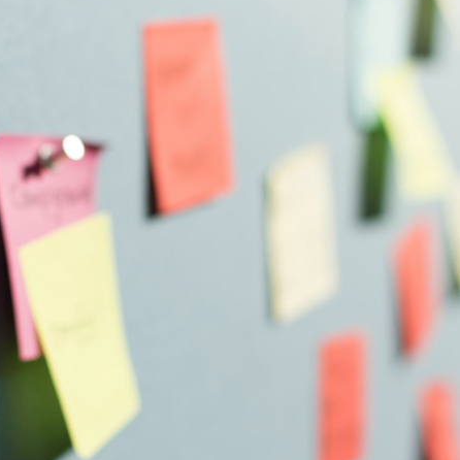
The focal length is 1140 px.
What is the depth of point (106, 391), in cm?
40.9
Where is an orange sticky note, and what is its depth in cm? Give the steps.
Position in the image: (187, 115)
Edges: (181, 22), (193, 205)
Apparent size = √((193 − 181)² + (205 − 22)²) = 183 px
Physical size ≈ 7.1 cm
Distance from the camera = focal length × physical size / apparent size = 1140 × 7.1 / 183 = 44.2 cm
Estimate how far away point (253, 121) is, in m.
0.47
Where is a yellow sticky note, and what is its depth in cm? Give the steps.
Position in the image: (81, 329)
Edges: (65, 228), (102, 445)
Apparent size = √((102 − 65)² + (445 − 228)²) = 220 px
Physical size ≈ 7.7 cm
Distance from the camera = focal length × physical size / apparent size = 1140 × 7.7 / 220 = 39.9 cm
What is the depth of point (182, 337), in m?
0.45
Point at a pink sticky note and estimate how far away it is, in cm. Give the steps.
Position in the image: (36, 209)
Edges: (20, 356), (46, 137)
Apparent size = √((46 − 20)² + (356 − 137)²) = 221 px
Physical size ≈ 7.3 cm
Distance from the camera = focal length × physical size / apparent size = 1140 × 7.3 / 221 = 37.7 cm
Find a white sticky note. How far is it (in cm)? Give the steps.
Position in the image: (301, 234)
Edges: (297, 317), (305, 148)
Apparent size = √((305 − 297)² + (317 − 148)²) = 169 px
Physical size ≈ 7.6 cm
Distance from the camera = focal length × physical size / apparent size = 1140 × 7.6 / 169 = 51.3 cm
